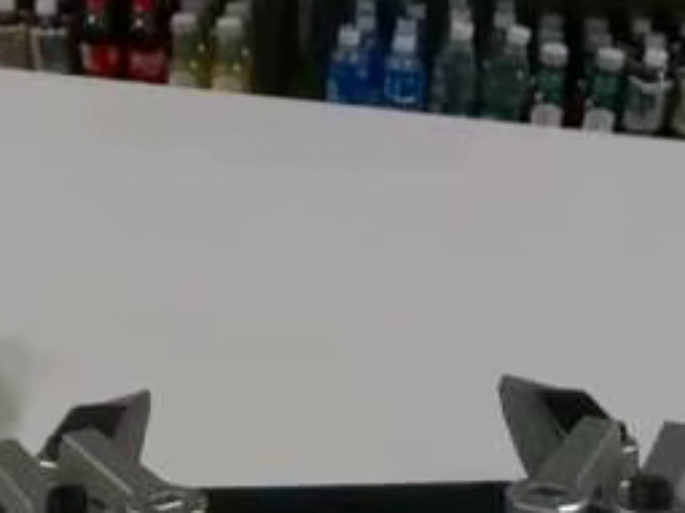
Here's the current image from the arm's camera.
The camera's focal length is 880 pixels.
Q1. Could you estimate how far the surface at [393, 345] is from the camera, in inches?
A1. around 15.4 inches

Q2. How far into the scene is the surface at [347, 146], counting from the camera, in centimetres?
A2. around 53.3 centimetres

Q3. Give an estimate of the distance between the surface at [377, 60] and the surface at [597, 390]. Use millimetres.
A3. around 1024 millimetres

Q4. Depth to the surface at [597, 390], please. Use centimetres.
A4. around 37.6 centimetres

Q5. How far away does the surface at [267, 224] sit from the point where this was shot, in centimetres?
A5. around 46.1 centimetres

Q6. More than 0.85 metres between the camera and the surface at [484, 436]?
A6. no

